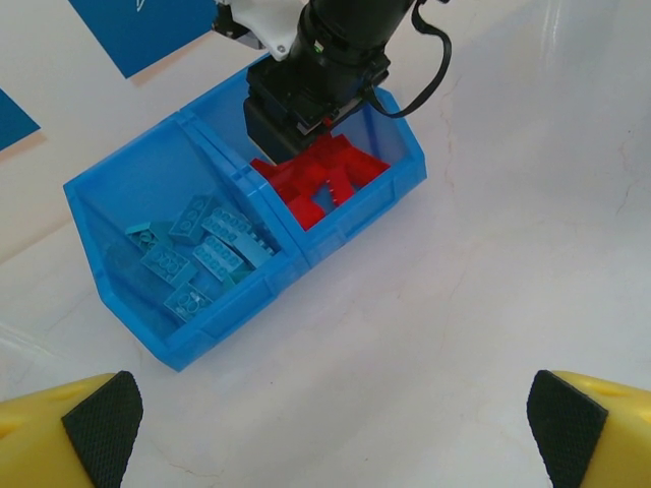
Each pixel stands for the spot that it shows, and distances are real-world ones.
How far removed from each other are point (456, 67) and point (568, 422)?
1.845 ft

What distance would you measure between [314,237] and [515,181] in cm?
21.5

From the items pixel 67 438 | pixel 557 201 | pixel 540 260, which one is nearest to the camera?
pixel 67 438

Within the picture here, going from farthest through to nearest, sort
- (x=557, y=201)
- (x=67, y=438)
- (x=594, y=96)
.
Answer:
(x=594, y=96) → (x=557, y=201) → (x=67, y=438)

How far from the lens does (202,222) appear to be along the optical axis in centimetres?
47.1

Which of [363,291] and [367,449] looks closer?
[367,449]

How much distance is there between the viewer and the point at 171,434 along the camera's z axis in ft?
1.140

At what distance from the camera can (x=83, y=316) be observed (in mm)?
465

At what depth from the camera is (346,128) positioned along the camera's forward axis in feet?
1.522

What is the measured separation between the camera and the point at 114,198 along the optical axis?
0.461 m

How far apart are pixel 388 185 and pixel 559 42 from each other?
1.149ft

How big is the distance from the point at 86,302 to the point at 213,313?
232mm

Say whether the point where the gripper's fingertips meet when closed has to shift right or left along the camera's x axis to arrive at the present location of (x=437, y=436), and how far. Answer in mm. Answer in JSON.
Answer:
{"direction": "right", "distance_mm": 80}

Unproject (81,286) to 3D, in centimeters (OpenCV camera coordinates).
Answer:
(-30.6, 5.4, 49.8)

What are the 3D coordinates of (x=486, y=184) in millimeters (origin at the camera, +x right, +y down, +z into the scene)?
(166, -61, 413)

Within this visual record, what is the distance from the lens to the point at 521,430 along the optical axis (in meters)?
0.277

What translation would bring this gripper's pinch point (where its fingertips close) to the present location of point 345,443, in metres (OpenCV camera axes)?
(0.013, 0.118, 0.211)

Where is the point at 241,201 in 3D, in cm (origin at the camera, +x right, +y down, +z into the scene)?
(-8.4, -4.1, 39.6)

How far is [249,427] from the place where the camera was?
0.332 m

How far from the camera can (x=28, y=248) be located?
0.579 metres

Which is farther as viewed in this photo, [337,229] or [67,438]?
[337,229]

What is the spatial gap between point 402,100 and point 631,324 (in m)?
0.373

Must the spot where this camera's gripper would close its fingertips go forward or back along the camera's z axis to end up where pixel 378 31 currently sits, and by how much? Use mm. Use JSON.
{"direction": "forward", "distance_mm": 147}

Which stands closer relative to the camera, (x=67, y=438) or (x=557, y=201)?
(x=67, y=438)

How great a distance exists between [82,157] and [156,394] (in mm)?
367

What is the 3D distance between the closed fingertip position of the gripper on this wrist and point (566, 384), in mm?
49

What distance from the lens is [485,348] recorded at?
1.039 feet
